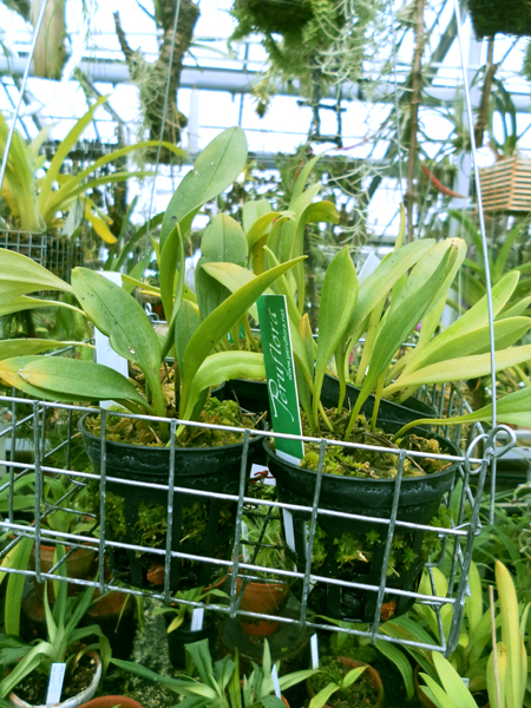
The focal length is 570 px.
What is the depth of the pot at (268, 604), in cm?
96.1
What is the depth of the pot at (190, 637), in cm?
95.9
